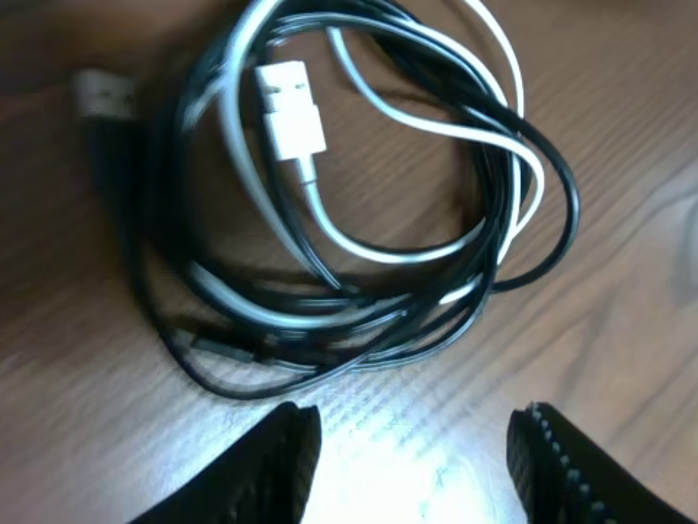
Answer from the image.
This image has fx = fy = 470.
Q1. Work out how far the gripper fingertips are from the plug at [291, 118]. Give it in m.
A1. 0.10

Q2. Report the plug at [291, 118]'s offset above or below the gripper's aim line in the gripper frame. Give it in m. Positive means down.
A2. -0.05

